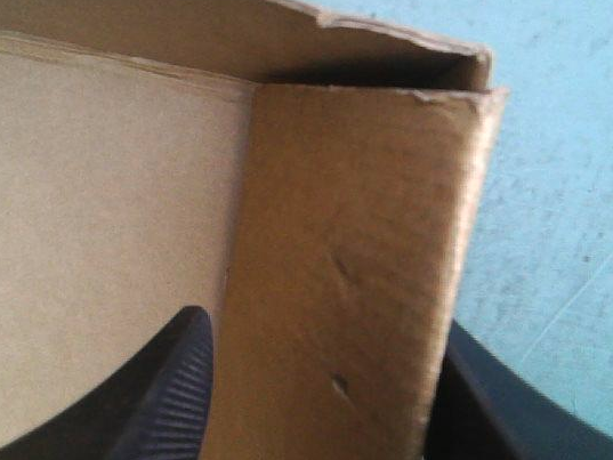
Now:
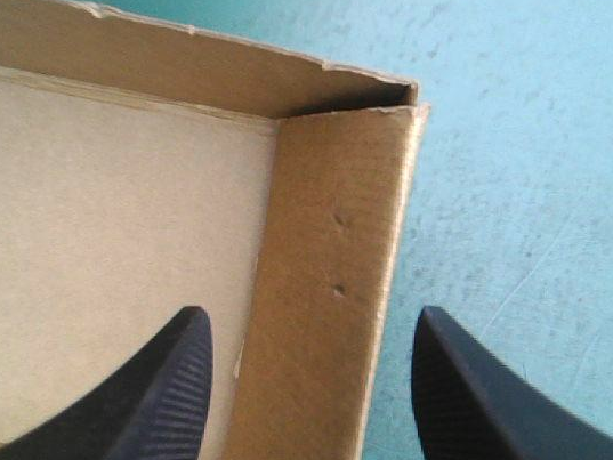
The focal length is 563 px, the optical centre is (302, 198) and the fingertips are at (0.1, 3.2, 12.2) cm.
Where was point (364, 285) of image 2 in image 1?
[384, 399]
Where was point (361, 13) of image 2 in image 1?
out of view
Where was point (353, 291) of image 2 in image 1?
[364, 401]
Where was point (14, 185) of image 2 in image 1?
out of view
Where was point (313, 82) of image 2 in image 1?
[301, 41]
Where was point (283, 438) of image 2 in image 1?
out of view
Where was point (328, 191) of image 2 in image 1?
[323, 213]
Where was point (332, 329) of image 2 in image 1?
[331, 447]
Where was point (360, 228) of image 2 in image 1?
[377, 295]
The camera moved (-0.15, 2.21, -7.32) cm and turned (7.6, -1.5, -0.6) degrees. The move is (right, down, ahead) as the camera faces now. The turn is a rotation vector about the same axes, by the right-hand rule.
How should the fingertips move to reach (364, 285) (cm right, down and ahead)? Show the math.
Same point in image 1: (384, 399)
Lens distortion: small
With the camera's turn undone = (384, 399) rotated by (-7.6, 1.5, 0.6) degrees = (402, 490)
Shift in y = 490 - 285 = 205 px
Pixels from centre = 490 - 198 = 292 px
Depth = (focal length × move down - pixels from centre × move ahead) / shift = (563 × 2.21 - 292 × (-7.32)) / 205 = (1244.23 - (-2137.44)) / 205 = 3381.67 / 205 = 16.5 cm
Right of the camera = (x - centre x) × depth / focal length = (364 - 302) × 16.5 / 563 = 1.8 cm
Down from the camera = (y - centre y) × depth / focal length = (285 - 198) × 16.5 / 563 = 2.5 cm
From the fingertips = (right, down, depth) - fingertips = (1.8, 2.5, 16.5) - (0.1, 3.2, 12.2) = (1.7, -0.7, 4.3) cm
Between the fingers? no
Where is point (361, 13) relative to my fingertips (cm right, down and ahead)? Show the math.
Same point in image 1: out of view, so can't triangulate
Estimated depth ≈ 26.7 cm
Right of the camera = (x - centre x) × depth / focal length = (361 - 302) × 26.7 / 563 = 2.8 cm
Down from the camera = (y - centre y) × depth / focal length = (13 - 198) × 26.7 / 563 = -8.8 cm
From the fingertips = (right, down, depth) - fingertips = (2.8, -8.8, 26.7) - (0.1, 3.2, 12.2) = (2.7, -12.0, 14.5) cm
Between the fingers? no
